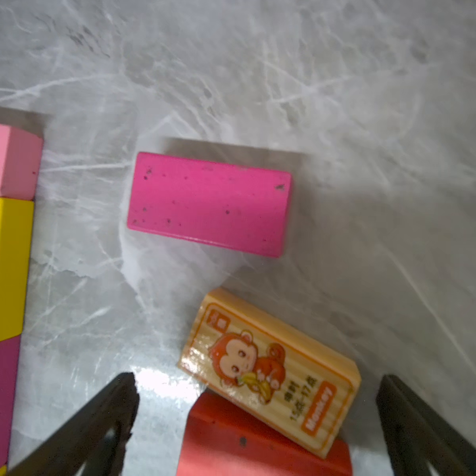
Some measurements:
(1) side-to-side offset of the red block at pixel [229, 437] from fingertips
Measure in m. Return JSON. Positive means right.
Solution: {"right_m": -0.011}
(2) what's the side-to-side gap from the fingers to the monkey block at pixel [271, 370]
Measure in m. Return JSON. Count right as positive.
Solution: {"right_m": 0.004}
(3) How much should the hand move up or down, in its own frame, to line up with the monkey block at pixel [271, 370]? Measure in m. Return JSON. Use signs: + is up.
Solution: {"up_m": 0.006}
